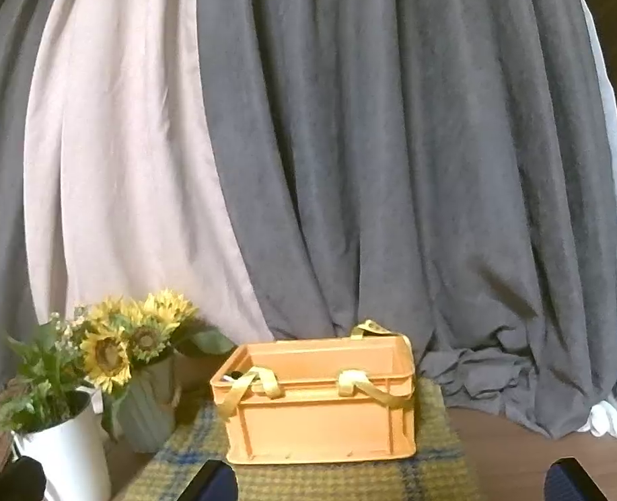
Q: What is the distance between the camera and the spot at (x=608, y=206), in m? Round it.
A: 0.50 m
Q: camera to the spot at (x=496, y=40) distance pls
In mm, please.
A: 569 mm
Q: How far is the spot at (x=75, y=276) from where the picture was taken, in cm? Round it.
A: 75 cm
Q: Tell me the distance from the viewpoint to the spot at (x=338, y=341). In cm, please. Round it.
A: 70 cm
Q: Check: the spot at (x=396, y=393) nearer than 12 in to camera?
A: nope
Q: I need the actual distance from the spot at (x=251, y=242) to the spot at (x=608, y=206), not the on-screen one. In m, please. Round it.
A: 0.59 m
